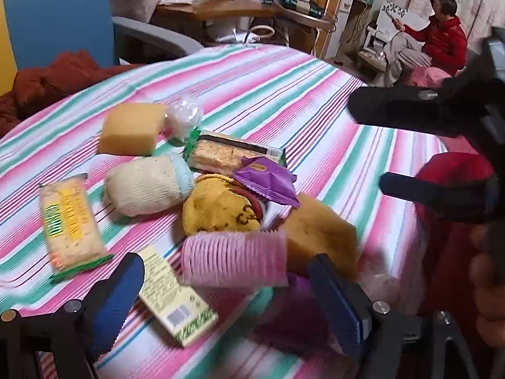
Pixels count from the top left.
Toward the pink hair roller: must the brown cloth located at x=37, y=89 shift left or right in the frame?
right

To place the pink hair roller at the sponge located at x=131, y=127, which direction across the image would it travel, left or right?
left

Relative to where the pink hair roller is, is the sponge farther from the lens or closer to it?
farther

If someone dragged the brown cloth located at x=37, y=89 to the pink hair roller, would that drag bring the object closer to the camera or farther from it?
closer

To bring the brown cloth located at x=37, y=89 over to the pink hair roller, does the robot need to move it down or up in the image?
down

